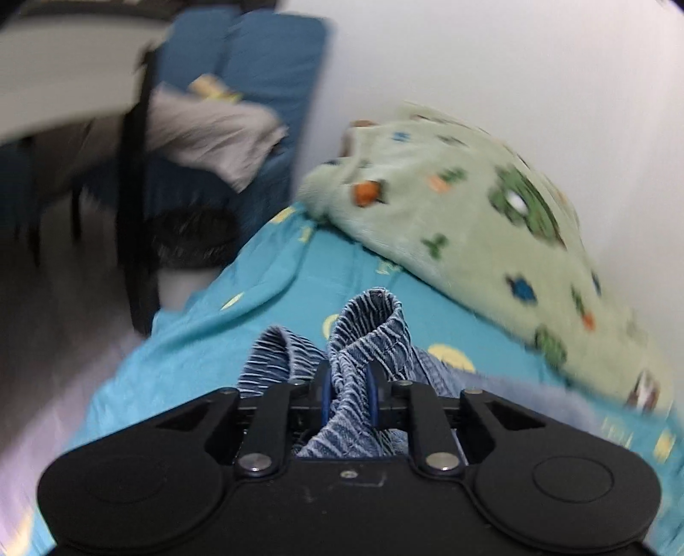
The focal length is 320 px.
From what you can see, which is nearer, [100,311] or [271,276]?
[271,276]

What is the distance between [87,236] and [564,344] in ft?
4.726

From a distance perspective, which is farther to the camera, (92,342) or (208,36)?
(208,36)

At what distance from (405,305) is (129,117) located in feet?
1.804

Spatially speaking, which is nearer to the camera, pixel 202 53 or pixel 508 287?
pixel 508 287

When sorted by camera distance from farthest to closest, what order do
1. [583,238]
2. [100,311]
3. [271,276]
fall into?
[583,238] → [100,311] → [271,276]

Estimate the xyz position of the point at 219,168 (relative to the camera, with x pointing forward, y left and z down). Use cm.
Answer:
(60.2, 27.6, -26.7)

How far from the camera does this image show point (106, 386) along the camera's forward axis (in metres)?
0.215

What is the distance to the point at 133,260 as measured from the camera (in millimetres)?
550

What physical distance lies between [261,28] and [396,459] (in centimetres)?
115.7

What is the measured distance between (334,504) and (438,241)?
458 millimetres

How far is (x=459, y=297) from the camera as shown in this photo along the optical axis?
18.02 inches

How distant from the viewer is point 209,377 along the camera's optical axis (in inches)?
9.67

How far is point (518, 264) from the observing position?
46.6cm

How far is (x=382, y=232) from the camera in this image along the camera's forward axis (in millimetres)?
482

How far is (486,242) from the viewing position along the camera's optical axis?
473 millimetres

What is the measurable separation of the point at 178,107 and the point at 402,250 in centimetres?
63.1

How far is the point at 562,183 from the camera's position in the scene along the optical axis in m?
0.898

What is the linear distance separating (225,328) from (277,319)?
0.195 ft

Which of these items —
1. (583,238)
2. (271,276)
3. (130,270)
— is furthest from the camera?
(583,238)

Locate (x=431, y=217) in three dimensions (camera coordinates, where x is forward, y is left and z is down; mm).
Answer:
(484, -129, -122)

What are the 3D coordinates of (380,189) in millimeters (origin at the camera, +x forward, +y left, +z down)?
(493, -50, -168)

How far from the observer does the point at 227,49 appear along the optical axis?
2.521ft
